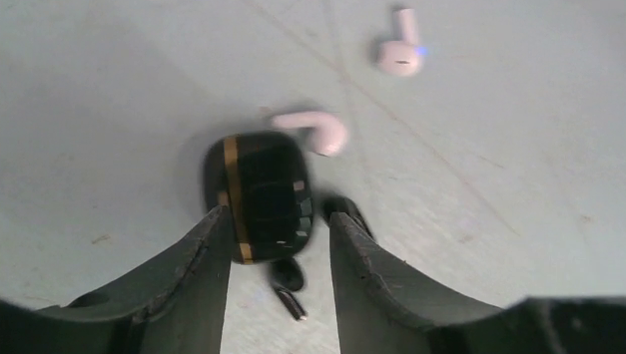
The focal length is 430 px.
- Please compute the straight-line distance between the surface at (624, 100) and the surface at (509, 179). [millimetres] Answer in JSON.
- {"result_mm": 71}
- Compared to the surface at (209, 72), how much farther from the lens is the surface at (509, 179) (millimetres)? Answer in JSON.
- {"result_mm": 29}
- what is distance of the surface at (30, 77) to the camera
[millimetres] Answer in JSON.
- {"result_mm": 167}
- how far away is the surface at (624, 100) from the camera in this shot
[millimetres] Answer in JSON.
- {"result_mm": 218}
